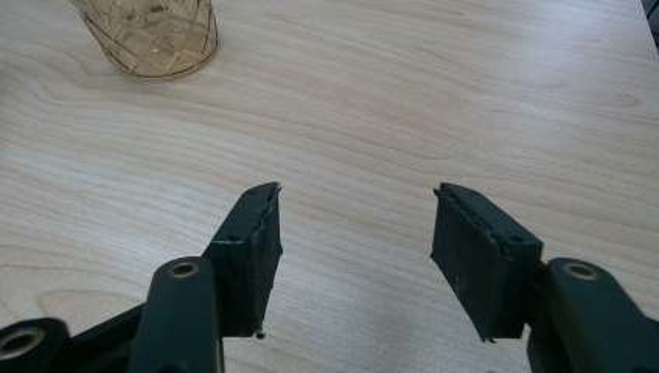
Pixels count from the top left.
How far does point (238, 132) lie from the point of view of this shot (cm)? Round it. Format: JSON

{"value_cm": 19}

Does the gap between the lens and point (118, 286) exceed 6.4 cm? Format: JSON

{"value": true}

point (625, 324) or point (627, 181) nearer to camera
Format: JSON

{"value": "point (625, 324)"}

From the camera's point of view, is point (610, 87) more than 30 cm away? Format: JSON

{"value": false}

How far does point (625, 324) sit from point (569, 30) (cm)? Round it. Format: JSON

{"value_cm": 28}

camera to point (569, 30) distance pls
Use cm. Round it. Format: JSON

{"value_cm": 25}

How far would I have to move to get from point (118, 286) to point (238, 132) in a straight line (cm)? Round it. Format: JSON

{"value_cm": 9}

